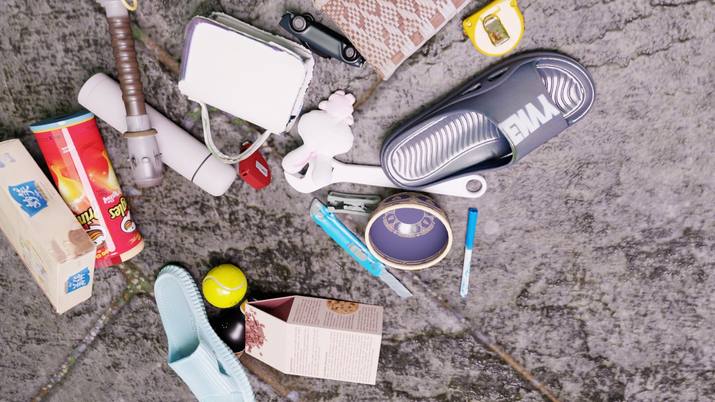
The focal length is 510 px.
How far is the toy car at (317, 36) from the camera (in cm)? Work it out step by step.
Edges: (283, 15), (361, 66)
Real span across the view ≈ 11.2 cm
Span in pixels = √((361 − 283)² + (66 − 15)²) = 93 px
Depth = focal length × real span ÷ span in pixels = 510 × 11.2 ÷ 93 = 61.4 cm
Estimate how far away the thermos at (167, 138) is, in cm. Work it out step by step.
Edges: (84, 83), (230, 186)
Real span across the view ≈ 24.5 cm
Span in pixels = √((230 − 84)² + (186 − 83)²) = 179 px
Depth = focal length × real span ÷ span in pixels = 510 × 24.5 ÷ 179 = 69.8 cm
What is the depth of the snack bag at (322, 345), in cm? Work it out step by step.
Edges: (245, 328), (380, 345)
Real span across the view ≈ 20.8 cm
Span in pixels = √((380 − 245)² + (345 − 328)²) = 136 px
Depth = focal length × real span ÷ span in pixels = 510 × 20.8 ÷ 136 = 78.0 cm
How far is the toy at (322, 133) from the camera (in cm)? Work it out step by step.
Edges: (340, 90), (296, 173)
Real span across the view ≈ 12.2 cm
Span in pixels = √((340 − 296)² + (173 − 90)²) = 94 px
Depth = focal length × real span ÷ span in pixels = 510 × 12.2 ÷ 94 = 66.2 cm
